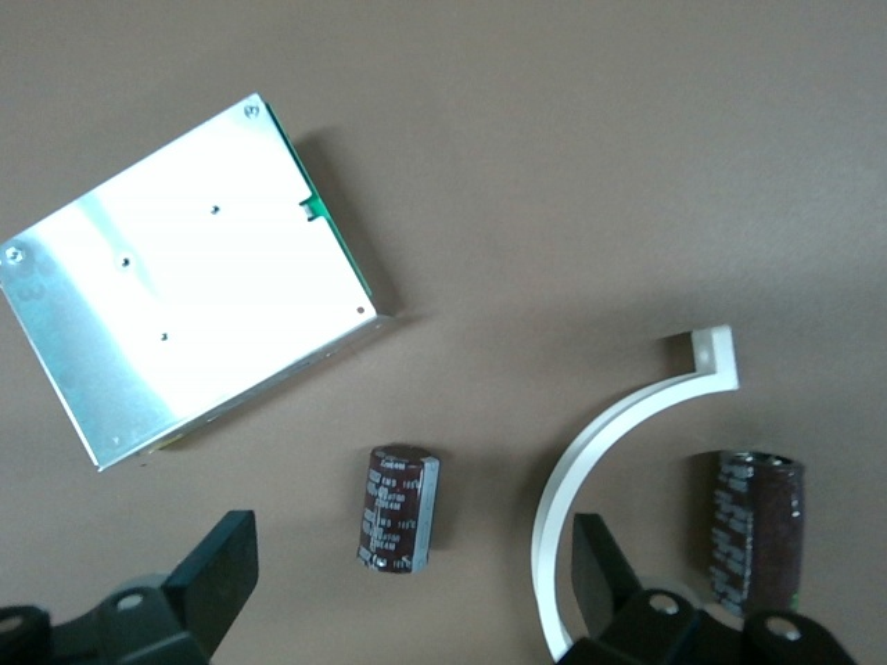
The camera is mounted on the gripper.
If the brown cylindrical capacitor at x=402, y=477 were pulled directly toward the white curved bracket, would it move to the left or right in the image?

right

Does the white curved bracket sit sideways between the brown cylindrical capacitor and the image's right edge?

yes

